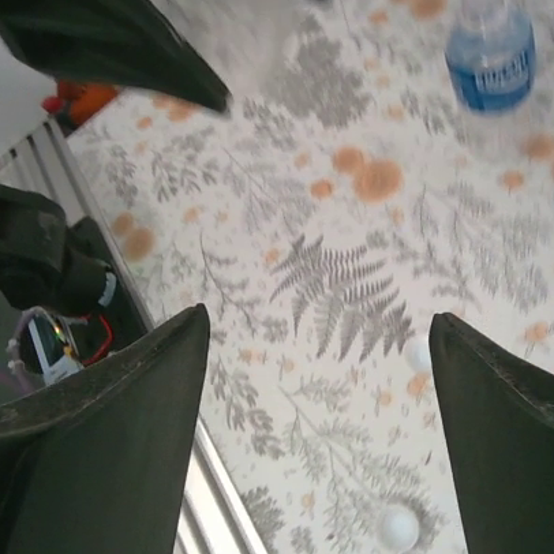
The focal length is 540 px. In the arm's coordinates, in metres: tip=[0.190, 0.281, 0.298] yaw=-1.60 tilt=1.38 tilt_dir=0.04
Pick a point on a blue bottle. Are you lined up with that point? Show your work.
Blue bottle: pixel (490, 48)
Spot straight below the gripper: (454, 457)
Offset right in the image ≈ 0.068 m
Offset up in the image ≈ 0.243 m
Image right, in the arm's axes = (cos(yaw), sin(yaw)) = (cos(-1.60), sin(-1.60)) = (-0.029, -1.000)
Image up, in the arm's axes = (-sin(yaw), cos(yaw)) = (1.000, -0.029)
Move = offset right * image right + offset up * image up = 0.068 * (-0.029, -1.000) + 0.243 * (1.000, -0.029) = (0.241, -0.075) m
Target = tip + move = (0.190, 0.281) + (0.241, -0.075) = (0.431, 0.206) m
Length of the move = sqrt(0.241^2 + (-0.075)^2) = 0.252 m
Lined up (within 0.02 m)? 0.252 >= 0.02, so no
